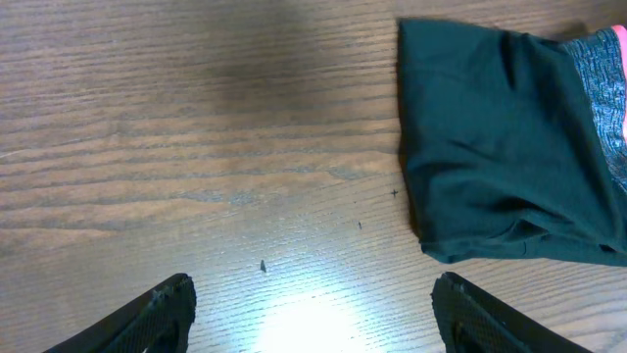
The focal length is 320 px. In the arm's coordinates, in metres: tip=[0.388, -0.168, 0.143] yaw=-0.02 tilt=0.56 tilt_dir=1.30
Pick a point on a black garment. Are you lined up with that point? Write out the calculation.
Black garment: at (519, 197)
Where the gripper would land: (284, 236)
Offset right in the picture ≈ 0.184 m
Offset up in the picture ≈ 0.032 m
Picture right, in the arm's axes = (cos(yaw), sin(yaw)) = (cos(-0.02), sin(-0.02)) = (1.000, -0.020)
Picture up, in the arm's axes = (-sin(yaw), cos(yaw)) = (0.020, 1.000)
Move = offset right * picture right + offset up * picture up = 0.184 * (1.000, -0.020) + 0.032 * (0.020, 1.000) = (0.185, 0.028) m
Target = tip + move = (0.388, -0.168) + (0.185, 0.028) = (0.573, -0.140) m
Length of the move = sqrt(0.185^2 + 0.028^2) = 0.187 m
Lined up (within 0.02 m)? 0.187 >= 0.02, so no
